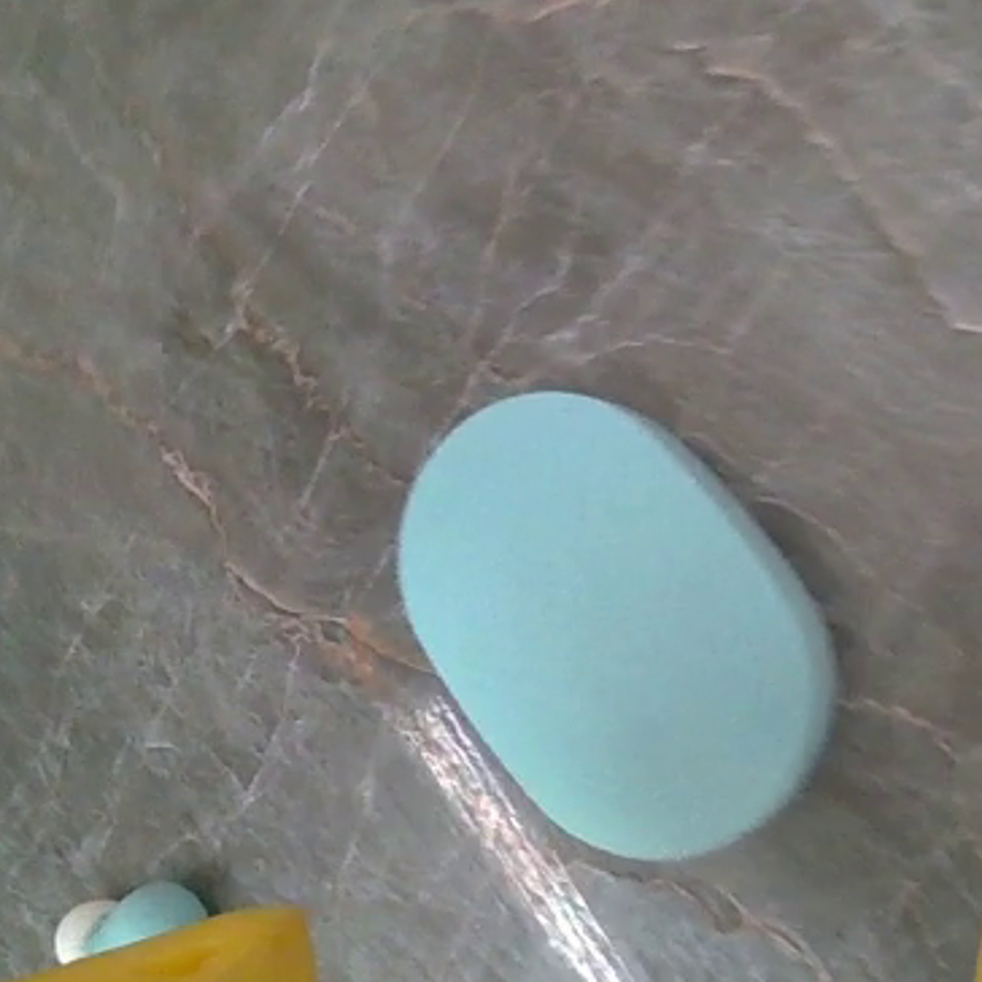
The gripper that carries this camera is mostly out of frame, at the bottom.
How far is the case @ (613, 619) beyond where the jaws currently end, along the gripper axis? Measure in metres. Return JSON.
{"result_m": 0.037}
